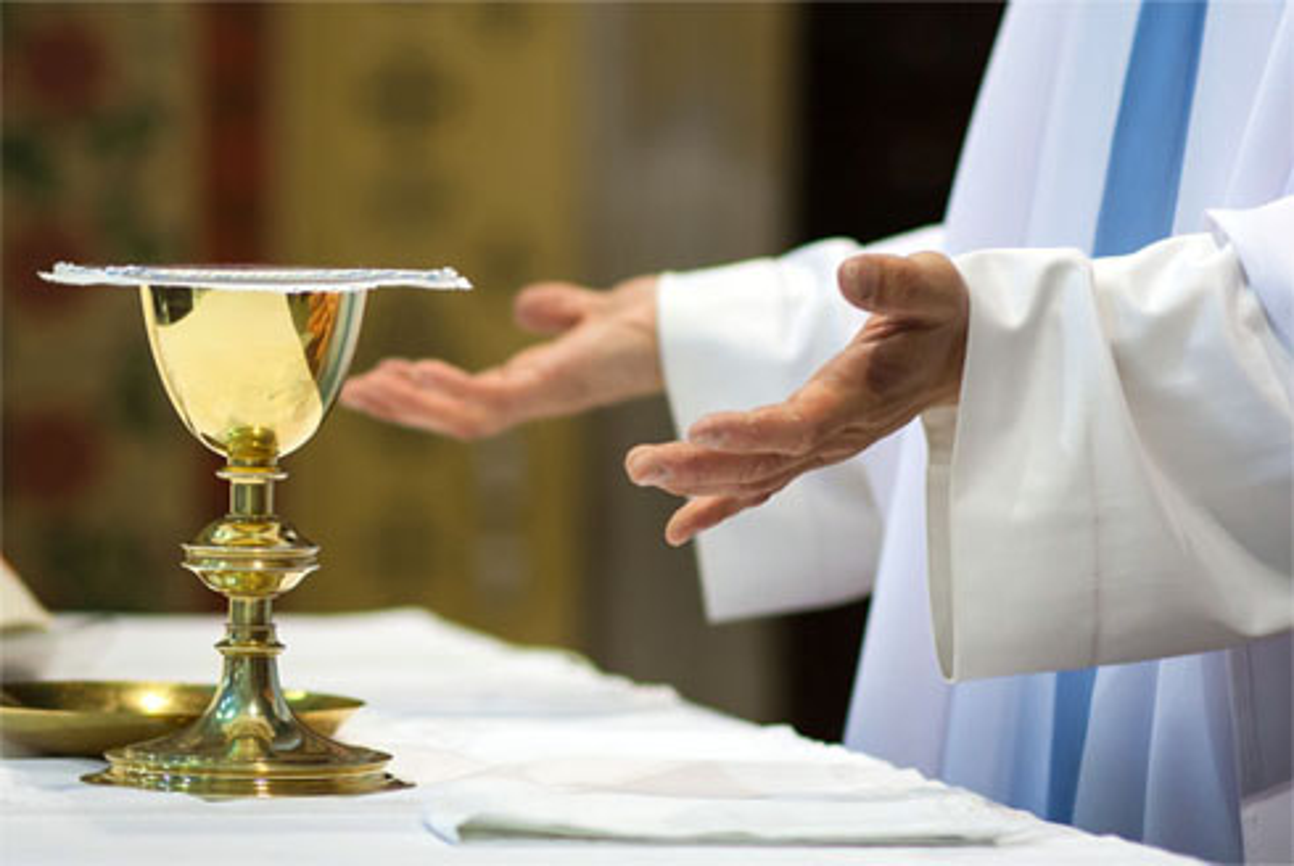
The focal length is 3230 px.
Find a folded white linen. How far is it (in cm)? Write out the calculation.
Position in the image: (714, 806)
Opposite edges: (423, 796), (1025, 822)
Size in the image = sqrt((1025 - 423)^2 + (822 - 796)^2) = 603 px
Physical size: about 25.1 cm
Distance from the camera = focal length * physical size / size in the image = 3230 * 25.1 / 603 = 134.4 cm
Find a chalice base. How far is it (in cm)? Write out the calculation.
Position in the image: (249, 764)
Opposite edges: (85, 777), (408, 785)
Size in the image = sqrt((408 - 85)^2 + (785 - 777)^2) = 323 px
Physical size: about 14.0 cm
Distance from the camera = focal length * physical size / size in the image = 3230 * 14.0 / 323 = 140.0 cm
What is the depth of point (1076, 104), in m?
1.80
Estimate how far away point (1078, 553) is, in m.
1.47
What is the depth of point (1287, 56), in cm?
161.4
